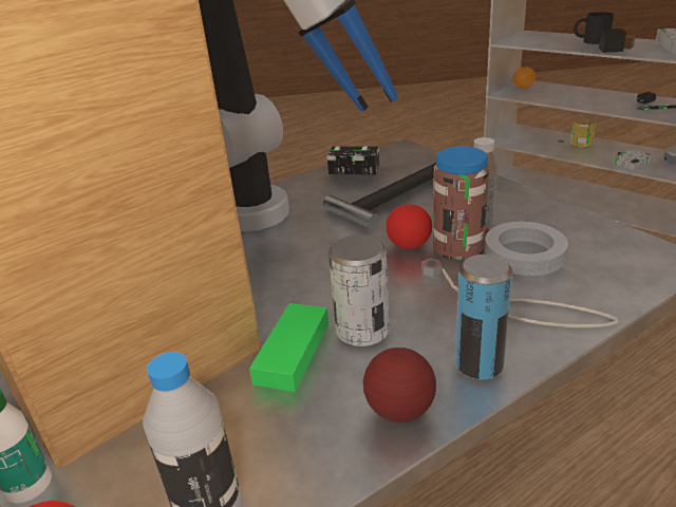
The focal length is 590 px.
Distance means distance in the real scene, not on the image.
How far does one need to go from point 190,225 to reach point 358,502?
307 millimetres

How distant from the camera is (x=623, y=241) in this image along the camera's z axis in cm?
87.0

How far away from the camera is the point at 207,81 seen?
0.549 metres

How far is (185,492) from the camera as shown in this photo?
0.483 meters

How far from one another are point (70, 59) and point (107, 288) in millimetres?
206

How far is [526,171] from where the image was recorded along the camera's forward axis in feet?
7.444

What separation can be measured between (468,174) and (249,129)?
344 mm

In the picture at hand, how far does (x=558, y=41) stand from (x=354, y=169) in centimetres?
112.1

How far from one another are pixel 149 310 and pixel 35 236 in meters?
0.138

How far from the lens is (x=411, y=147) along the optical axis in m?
1.253

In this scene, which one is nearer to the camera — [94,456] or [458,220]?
[94,456]

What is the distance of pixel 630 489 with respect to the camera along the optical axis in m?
1.264

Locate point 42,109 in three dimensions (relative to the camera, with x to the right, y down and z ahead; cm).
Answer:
(-23.1, -11.3, 46.3)

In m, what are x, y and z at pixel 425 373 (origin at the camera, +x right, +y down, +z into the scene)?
(0.085, 0.117, 0.575)

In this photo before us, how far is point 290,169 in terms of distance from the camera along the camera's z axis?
2915mm

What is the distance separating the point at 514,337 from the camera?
70.5 centimetres

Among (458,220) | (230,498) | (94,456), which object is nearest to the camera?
(230,498)

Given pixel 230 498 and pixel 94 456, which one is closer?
pixel 230 498

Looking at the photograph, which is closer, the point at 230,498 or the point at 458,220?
the point at 230,498

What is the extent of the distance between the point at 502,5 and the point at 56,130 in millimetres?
1760

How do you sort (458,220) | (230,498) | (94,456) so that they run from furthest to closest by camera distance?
1. (458,220)
2. (94,456)
3. (230,498)

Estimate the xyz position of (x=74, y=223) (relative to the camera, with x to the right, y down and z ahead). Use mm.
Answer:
(-228, -26, 511)

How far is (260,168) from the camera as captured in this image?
37.83 inches
